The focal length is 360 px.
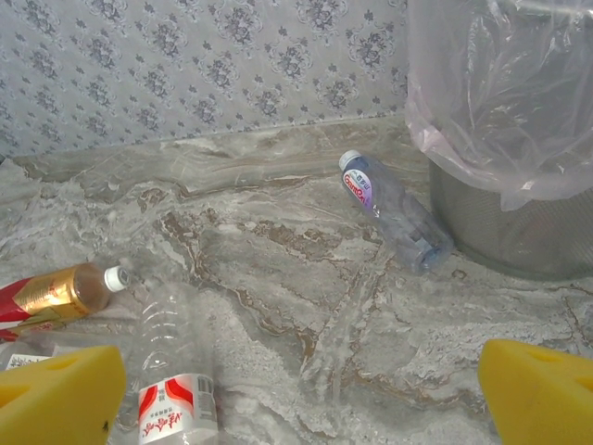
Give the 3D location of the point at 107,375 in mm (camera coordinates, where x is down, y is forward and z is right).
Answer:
(37, 86, -46)

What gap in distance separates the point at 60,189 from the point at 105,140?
0.420ft

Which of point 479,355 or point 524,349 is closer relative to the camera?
point 524,349

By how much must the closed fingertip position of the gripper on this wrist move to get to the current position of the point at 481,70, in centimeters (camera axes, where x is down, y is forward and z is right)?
(-11.7, 9.9, 9.7)

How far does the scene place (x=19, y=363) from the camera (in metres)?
0.395

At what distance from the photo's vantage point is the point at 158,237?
525mm

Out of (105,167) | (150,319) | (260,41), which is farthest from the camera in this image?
(105,167)

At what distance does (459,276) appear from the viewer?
0.385 meters

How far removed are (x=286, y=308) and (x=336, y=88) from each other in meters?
0.342

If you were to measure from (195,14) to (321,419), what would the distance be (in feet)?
1.695

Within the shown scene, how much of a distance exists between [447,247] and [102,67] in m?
0.579

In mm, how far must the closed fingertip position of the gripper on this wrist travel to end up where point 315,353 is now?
300

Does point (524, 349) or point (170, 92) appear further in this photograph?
point (170, 92)

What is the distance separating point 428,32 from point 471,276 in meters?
0.257

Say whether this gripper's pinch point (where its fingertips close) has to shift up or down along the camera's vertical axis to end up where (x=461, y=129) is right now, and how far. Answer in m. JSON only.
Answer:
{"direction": "up", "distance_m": 0.095}

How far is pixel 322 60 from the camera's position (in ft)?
1.703

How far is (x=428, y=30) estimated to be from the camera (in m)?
0.224

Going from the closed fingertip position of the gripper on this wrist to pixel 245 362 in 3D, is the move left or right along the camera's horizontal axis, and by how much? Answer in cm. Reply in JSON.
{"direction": "left", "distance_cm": 5.8}

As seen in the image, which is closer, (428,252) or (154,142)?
(428,252)

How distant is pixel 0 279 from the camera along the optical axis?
555 mm

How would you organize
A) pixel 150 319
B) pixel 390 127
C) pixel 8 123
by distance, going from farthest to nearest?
1. pixel 8 123
2. pixel 390 127
3. pixel 150 319

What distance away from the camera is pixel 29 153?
0.773 metres

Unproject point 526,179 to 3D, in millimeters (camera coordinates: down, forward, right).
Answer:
(-28, 228, 146)

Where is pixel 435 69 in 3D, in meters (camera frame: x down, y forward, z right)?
(-0.098, 0.230, 0.088)

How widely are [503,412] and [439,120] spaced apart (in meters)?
0.212

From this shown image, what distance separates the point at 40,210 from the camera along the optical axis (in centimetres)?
63.3

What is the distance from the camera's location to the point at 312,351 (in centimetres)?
37.7
